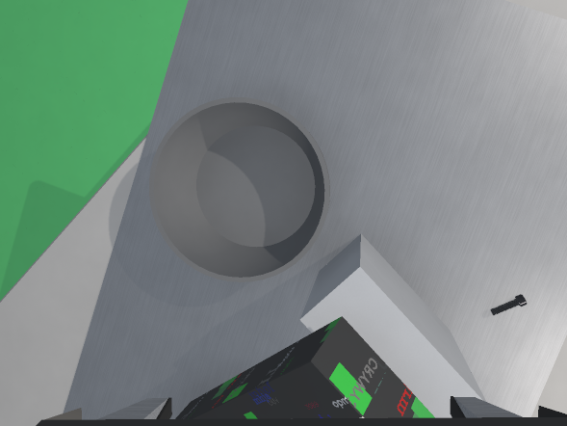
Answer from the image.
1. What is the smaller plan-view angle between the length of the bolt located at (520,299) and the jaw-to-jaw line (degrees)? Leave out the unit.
26
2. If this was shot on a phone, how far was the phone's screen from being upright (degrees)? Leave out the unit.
78
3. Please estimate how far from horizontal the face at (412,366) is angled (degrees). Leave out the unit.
0
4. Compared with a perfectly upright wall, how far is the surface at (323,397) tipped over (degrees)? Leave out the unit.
56
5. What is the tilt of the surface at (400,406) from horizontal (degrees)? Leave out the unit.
56
